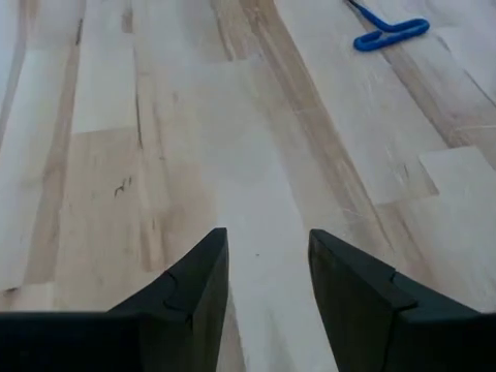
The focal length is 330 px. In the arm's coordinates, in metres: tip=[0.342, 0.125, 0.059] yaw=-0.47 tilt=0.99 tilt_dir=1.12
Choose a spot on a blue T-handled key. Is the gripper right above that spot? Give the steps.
Blue T-handled key: at (414, 27)
Where the gripper would land: (265, 305)
Error right in the image: about 0.145 m
Error up in the image: about 0.245 m
Image right, in the arm's axes = (cos(yaw), sin(yaw)) = (cos(-0.47), sin(-0.47)) = (0.892, -0.453)
Image up, in the arm's axes = (-sin(yaw), cos(yaw)) = (0.453, 0.892)
Move = error right * image right + error up * image up = 0.145 * (0.892, -0.453) + 0.245 * (0.453, 0.892) = (0.240, 0.153) m
New position = tip + move = (0.342, 0.125) + (0.240, 0.153) = (0.582, 0.278) m
Distance to move = sqrt(0.240^2 + 0.153^2) = 0.285 m
Lined up (within 0.02 m)? 0.285 >= 0.02, so no
